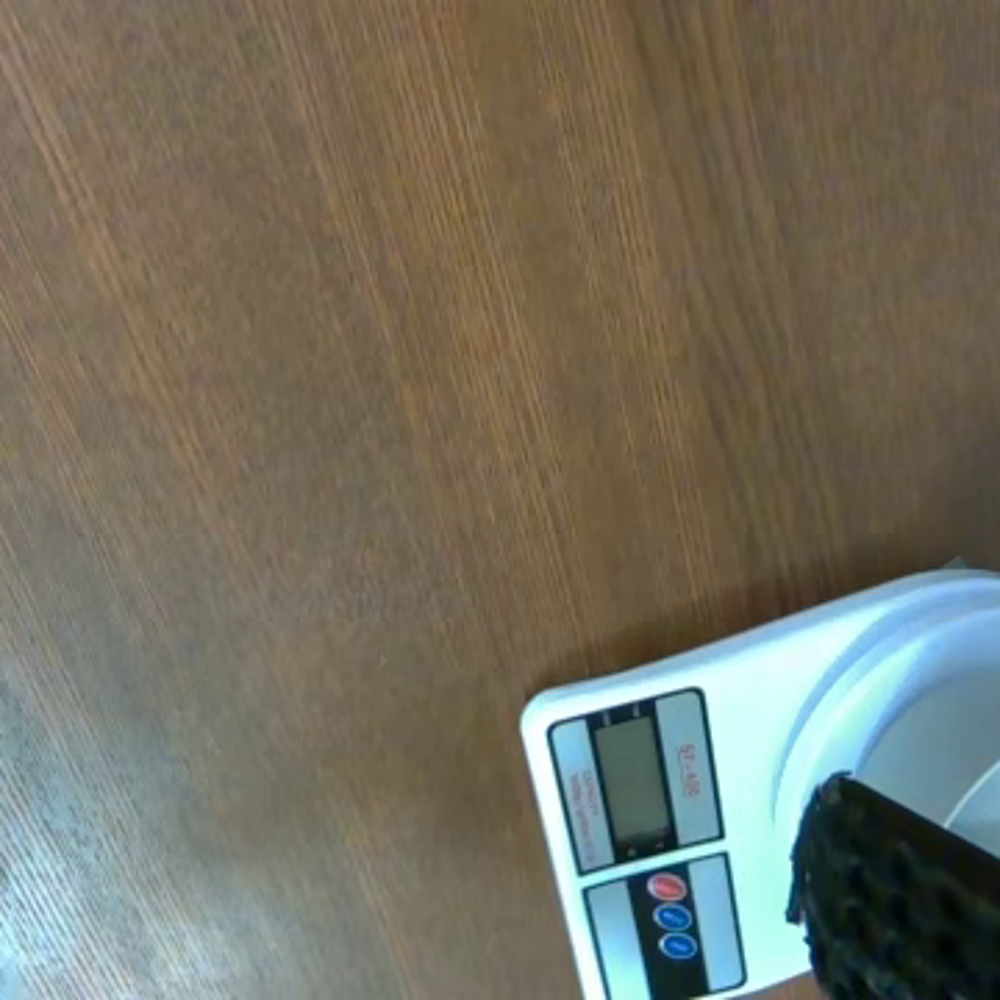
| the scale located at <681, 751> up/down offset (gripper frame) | 6 inches down. |
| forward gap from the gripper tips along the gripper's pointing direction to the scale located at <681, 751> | 7 inches. |
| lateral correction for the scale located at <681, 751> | 4 inches to the right. |
